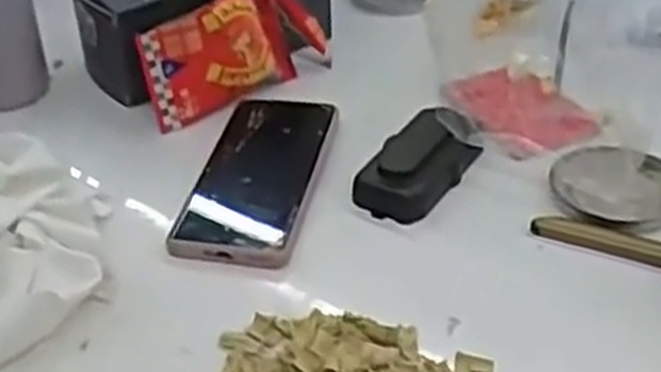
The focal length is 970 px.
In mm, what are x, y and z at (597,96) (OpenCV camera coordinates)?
(184, -62, 680)

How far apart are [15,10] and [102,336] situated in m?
0.281

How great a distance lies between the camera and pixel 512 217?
0.602 metres

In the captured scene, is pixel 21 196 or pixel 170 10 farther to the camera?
pixel 170 10

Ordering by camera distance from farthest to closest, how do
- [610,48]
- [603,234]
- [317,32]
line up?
[317,32] → [610,48] → [603,234]

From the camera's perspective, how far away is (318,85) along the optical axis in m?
0.731

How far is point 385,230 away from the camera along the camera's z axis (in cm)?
59.7

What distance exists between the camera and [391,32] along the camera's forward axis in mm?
798

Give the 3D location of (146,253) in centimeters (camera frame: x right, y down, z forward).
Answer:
(-11.0, 4.0, 57.2)

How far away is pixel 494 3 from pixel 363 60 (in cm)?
12.9

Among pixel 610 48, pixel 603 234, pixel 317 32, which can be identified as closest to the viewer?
pixel 603 234

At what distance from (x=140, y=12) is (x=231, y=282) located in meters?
0.230

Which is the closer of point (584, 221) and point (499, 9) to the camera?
point (584, 221)

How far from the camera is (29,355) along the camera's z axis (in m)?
0.514

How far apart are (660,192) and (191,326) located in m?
0.302

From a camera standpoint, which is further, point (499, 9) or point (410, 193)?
point (499, 9)

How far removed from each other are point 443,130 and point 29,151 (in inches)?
10.46

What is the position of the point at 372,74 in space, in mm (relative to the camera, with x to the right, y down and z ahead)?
(32, -85, 743)

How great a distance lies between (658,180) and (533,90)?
0.111 m

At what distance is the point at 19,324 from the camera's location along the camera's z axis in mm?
509

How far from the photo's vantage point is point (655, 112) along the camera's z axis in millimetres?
683

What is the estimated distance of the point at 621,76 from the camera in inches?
26.44

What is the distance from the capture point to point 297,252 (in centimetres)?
57.6
